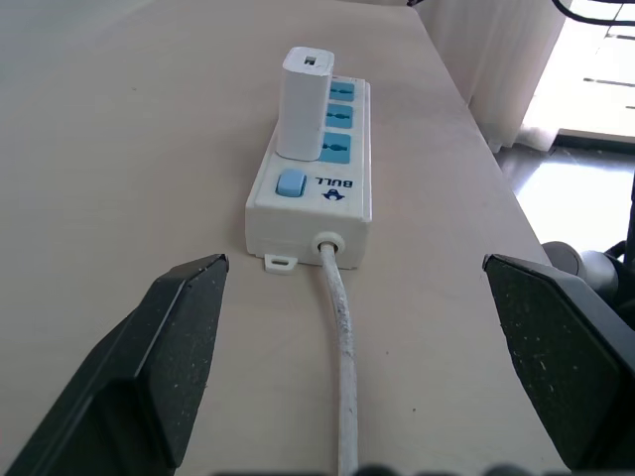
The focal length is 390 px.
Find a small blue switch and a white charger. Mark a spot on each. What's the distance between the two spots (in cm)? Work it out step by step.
Small blue switch: at (291, 181), depth ≈ 17.7 cm
White charger: at (303, 104), depth ≈ 18.1 cm
Gap in the image plane ≈ 3.7 cm
Depth gap = 18.1 − 17.7 = 0.4 cm
Total distance = √(gap in the image plane² + depth gap²) = √(3.7² + 0.4²) = 3.7 cm
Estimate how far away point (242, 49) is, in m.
0.381
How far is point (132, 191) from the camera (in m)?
0.211
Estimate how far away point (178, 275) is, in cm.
8.1
